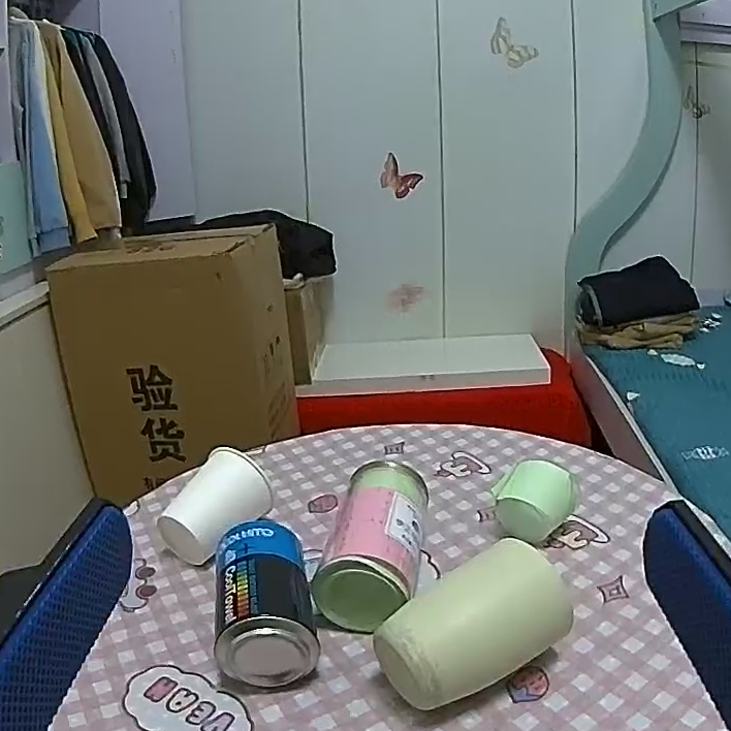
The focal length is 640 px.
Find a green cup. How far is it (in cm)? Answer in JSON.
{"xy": [535, 496], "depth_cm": 47.7}
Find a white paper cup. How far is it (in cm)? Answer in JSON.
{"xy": [230, 491], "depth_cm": 50.6}
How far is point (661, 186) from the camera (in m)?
1.77
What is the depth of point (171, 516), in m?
0.47
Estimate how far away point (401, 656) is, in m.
0.32
